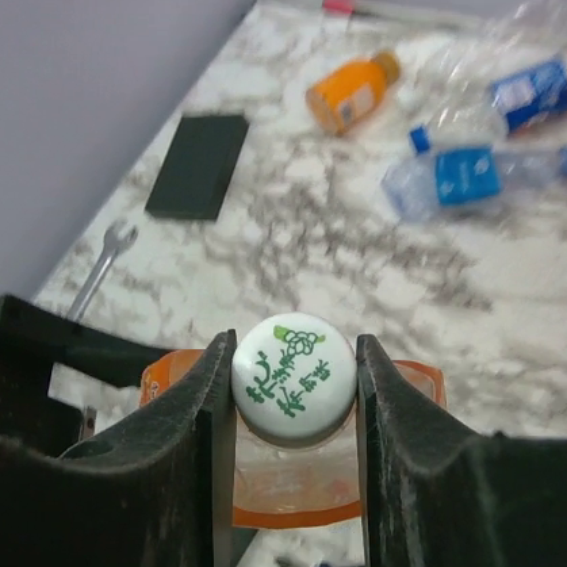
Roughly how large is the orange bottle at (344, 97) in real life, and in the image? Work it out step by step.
Real size ≈ 12.1 cm
Endpoints: (315, 117), (397, 62)
Size in pixels = √((397 - 315)² + (117 - 62)²) = 99 px
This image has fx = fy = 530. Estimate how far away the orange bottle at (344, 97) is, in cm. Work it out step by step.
Depth = focal length · real size / size in pixels = 530 · 12.1 / 99 = 64.8 cm
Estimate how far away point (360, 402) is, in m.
0.121
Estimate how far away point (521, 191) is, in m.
0.558
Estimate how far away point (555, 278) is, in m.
0.509
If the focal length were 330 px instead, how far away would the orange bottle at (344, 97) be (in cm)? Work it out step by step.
Depth = focal length · real size / size in pixels = 330 · 12.1 / 99 = 40.3 cm
